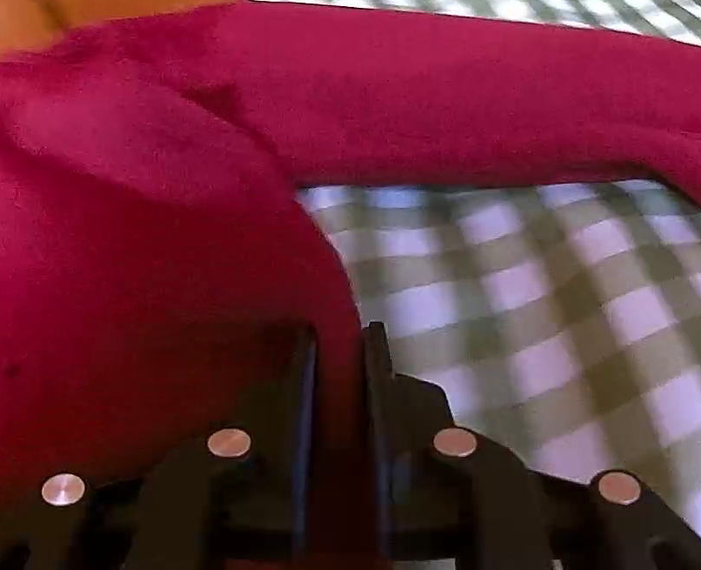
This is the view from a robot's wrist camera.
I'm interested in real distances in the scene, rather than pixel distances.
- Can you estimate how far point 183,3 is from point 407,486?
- 47.4 centimeters
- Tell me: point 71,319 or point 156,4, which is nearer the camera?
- point 71,319
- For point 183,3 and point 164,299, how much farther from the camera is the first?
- 27.9 centimeters
